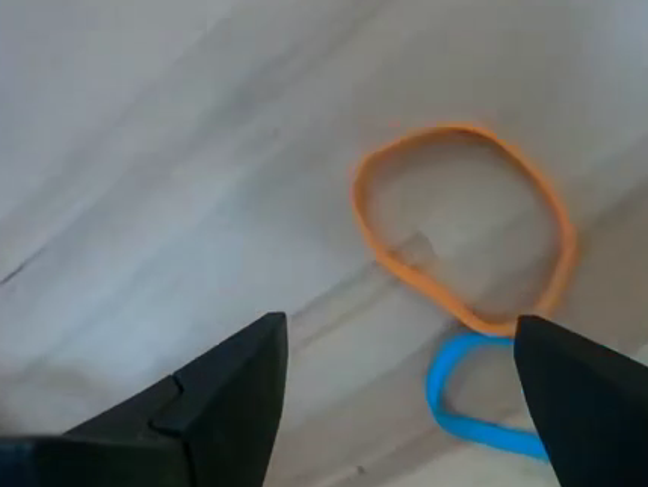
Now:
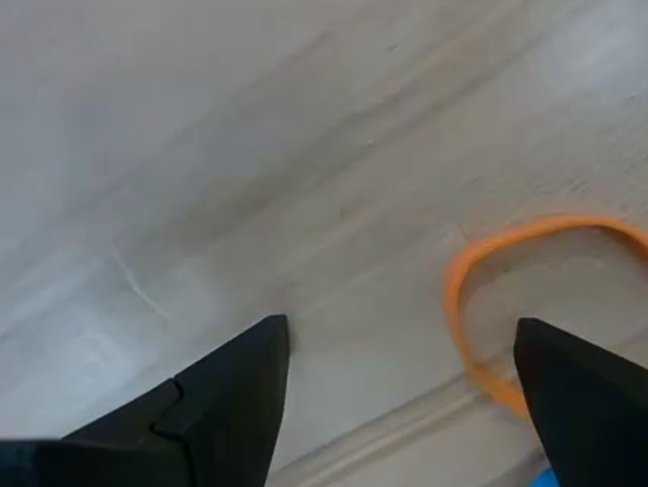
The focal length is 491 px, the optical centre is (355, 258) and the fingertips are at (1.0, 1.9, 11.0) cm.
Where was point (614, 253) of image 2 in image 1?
[477, 154]
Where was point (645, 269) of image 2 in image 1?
[505, 167]
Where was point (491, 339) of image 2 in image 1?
[396, 229]
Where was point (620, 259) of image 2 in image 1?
[483, 159]
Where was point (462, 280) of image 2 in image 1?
[362, 184]
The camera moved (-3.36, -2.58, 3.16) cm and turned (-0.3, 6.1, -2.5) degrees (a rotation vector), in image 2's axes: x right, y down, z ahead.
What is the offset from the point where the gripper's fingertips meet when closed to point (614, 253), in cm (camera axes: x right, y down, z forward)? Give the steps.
Same point in image 1: (477, 154)
Lens distortion: small
Without the rotation = (477, 154) rotated by (0.3, -6.1, 2.5) degrees = (427, 158)
Parallax in x = 427 - 614 = -187 px
Pixels from centre = 427 - 355 = 72 px
Depth = (focal length × move right - pixels from centre × move ahead) / parallax = (491 × (-3.36) - 72 × 3.16) / (-187) = (-1649.76 - 227.52) / (-187) = -1877.28 / (-187) = 10.0 cm
Right of the camera = (x - centre x) × depth / focal length = (614 - 355) × 10.0 / 491 = 5.3 cm
Down from the camera = (y - centre y) × depth / focal length = (253 - 258) × 10.0 / 491 = -0.1 cm
Offset = (right, down, depth) - fingertips = (5.3, -0.1, 10.0) - (1.0, 1.9, 11.0) = (4.3, -2.0, -1.0) cm
Between the fingers? no
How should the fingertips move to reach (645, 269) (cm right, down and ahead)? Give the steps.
Same point in image 1: (505, 167)
Lens distortion: small
Without the rotation = (505, 167) rotated by (0.3, -6.1, 2.5) degrees = (453, 172)
Parallax in x = 453 - 645 = -192 px
Pixels from centre = 453 - 355 = 98 px
Depth = (focal length × move right - pixels from centre × move ahead) / parallax = (491 × (-3.36) - 98 × 3.16) / (-192) = (-1649.76 - 309.68) / (-192) = -1959.44 / (-192) = 10.2 cm
Right of the camera = (x - centre x) × depth / focal length = (645 - 355) × 10.2 / 491 = 6.0 cm
Down from the camera = (y - centre y) × depth / focal length = (269 - 258) × 10.2 / 491 = 0.2 cm
Offset = (right, down, depth) - fingertips = (6.0, 0.2, 10.2) - (1.0, 1.9, 11.0) = (5.0, -1.7, -0.8) cm
Between the fingers? no
